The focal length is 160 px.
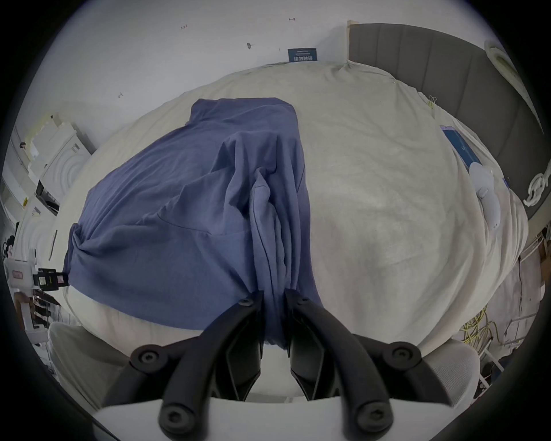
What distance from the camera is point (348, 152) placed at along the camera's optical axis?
192mm

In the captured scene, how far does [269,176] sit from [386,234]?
137 mm

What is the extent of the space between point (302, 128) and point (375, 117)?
15.2 centimetres

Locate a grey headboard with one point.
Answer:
[447,68]

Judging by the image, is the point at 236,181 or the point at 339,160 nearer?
the point at 236,181

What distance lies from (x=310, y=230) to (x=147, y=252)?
209 mm

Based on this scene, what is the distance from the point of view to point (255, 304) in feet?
0.274

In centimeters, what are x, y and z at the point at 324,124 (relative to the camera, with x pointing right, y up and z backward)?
(8.0, 15.9, -23.0)

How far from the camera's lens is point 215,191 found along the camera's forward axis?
0.180m

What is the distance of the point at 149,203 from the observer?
0.203m

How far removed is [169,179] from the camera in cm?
22.0

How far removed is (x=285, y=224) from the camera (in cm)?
14.7

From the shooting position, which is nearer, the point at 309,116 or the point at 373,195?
the point at 373,195

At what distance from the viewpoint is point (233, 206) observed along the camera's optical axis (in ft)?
0.499

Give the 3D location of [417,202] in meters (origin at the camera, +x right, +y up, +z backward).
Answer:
(0.165, 0.022, -0.143)

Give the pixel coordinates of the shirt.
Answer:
(179, 193)

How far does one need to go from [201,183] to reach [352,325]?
0.220m

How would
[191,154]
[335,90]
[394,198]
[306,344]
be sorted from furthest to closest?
[335,90]
[191,154]
[394,198]
[306,344]

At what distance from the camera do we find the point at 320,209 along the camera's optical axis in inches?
6.26
